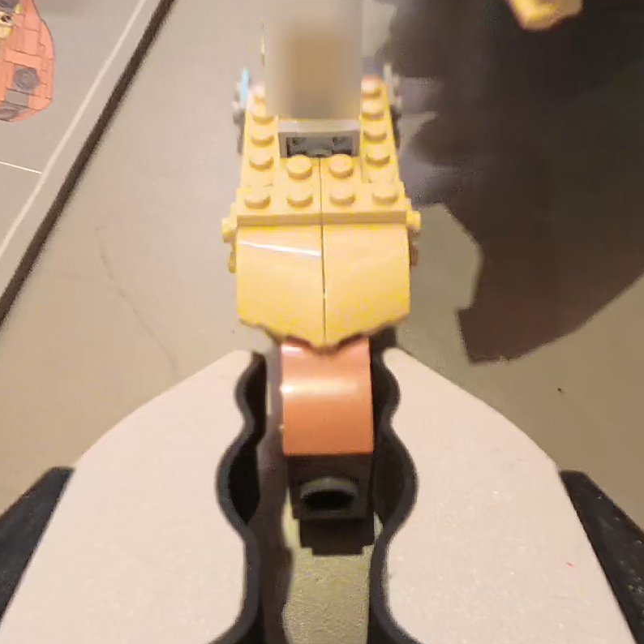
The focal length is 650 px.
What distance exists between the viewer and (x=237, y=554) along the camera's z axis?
3.01 inches

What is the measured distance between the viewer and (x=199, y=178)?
19.6cm

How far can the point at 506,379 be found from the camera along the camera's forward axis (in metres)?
0.17

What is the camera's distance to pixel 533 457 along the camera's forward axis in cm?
9.4

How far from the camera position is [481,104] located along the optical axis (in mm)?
208

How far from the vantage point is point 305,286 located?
0.12 m

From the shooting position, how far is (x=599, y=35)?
0.22m
